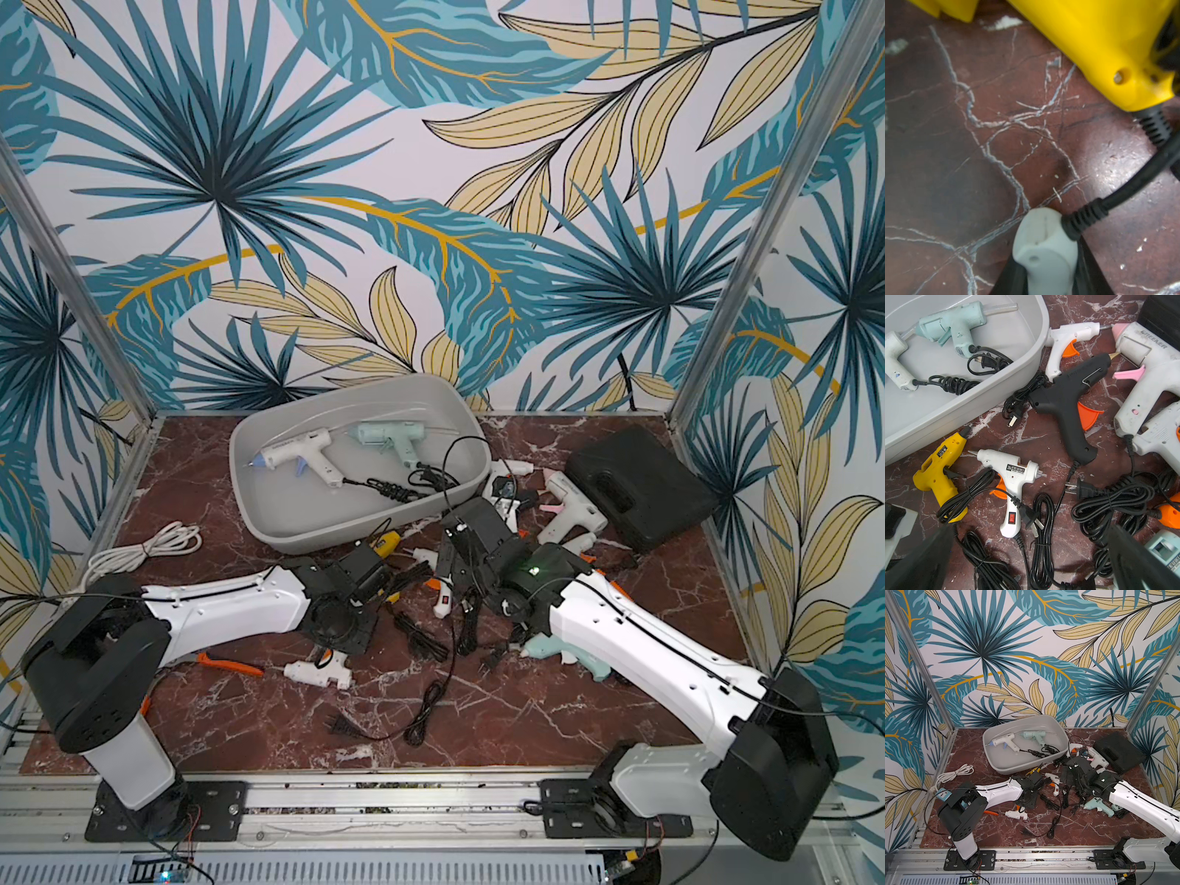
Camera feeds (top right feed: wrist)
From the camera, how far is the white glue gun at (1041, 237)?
around 6.7 centimeters
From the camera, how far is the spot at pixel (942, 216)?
around 10.0 centimeters
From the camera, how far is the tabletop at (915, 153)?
around 9.2 centimeters
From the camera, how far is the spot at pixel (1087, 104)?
around 7.6 centimeters
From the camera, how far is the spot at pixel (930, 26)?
around 7.6 centimeters
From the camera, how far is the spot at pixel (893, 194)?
around 9.9 centimeters
